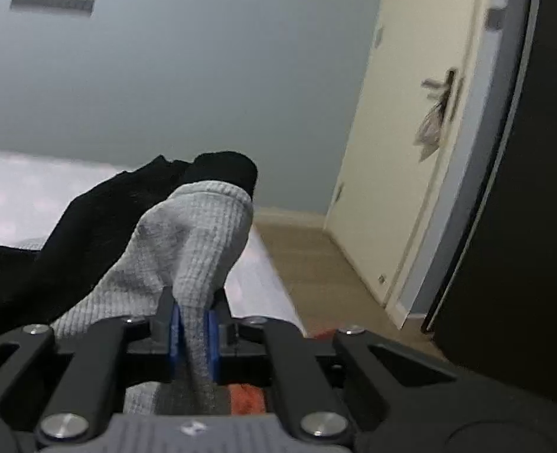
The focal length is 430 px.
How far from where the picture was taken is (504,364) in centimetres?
131.0

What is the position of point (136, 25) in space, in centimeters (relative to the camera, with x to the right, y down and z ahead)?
(-62.1, -91.7, 181.1)

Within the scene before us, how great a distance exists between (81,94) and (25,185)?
36.96 inches

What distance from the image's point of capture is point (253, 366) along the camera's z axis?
9.2cm

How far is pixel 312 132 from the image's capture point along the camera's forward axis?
2258mm

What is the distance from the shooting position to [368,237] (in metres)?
2.068

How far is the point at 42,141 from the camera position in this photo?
6.142ft

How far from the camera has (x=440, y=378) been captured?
0.080 meters

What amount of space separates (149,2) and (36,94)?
2.245ft

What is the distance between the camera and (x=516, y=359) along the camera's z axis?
125.8cm

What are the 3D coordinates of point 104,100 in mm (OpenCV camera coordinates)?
(-795, -582, 1896)

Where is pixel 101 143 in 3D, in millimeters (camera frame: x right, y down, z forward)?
(-829, -388, 1965)

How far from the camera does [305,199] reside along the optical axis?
94.84 inches

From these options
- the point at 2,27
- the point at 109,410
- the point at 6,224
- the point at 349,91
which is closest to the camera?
the point at 109,410

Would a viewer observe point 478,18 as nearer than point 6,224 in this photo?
No

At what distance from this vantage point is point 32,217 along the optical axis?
944 millimetres

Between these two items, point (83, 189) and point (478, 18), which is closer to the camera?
point (83, 189)

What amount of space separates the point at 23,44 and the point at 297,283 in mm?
1660

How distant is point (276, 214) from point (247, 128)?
500 mm

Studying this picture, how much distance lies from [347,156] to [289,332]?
228.1cm

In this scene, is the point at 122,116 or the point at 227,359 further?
the point at 122,116

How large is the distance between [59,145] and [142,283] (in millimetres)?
2054

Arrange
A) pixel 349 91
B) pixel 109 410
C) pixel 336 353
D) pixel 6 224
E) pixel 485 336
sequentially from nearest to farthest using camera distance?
pixel 109 410
pixel 336 353
pixel 6 224
pixel 485 336
pixel 349 91
